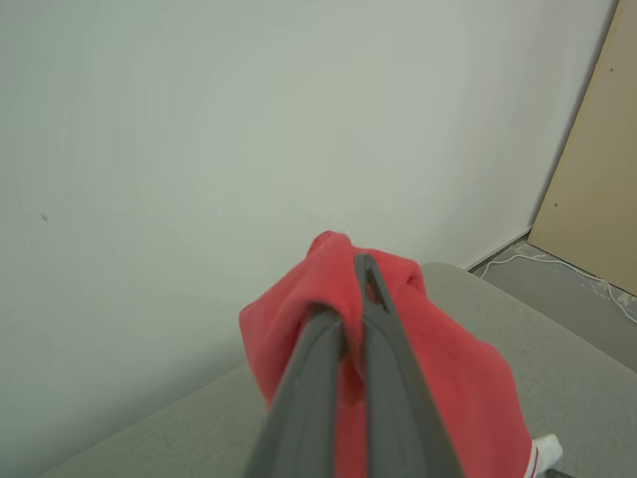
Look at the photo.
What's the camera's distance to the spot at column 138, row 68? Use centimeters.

33.7 cm

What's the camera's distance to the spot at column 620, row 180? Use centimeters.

92.4 cm

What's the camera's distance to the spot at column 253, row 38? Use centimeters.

37.7 cm

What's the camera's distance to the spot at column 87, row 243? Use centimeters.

39.2 cm

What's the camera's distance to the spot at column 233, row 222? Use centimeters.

47.6 cm

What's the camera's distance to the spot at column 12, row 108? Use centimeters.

30.3 cm

